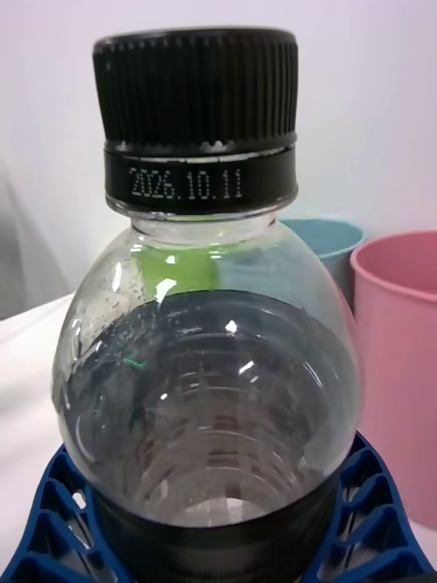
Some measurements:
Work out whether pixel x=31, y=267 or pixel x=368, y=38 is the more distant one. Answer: pixel x=31, y=267
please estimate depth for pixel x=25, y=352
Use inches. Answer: 27.0
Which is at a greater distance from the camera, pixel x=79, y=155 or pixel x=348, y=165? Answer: pixel x=79, y=155
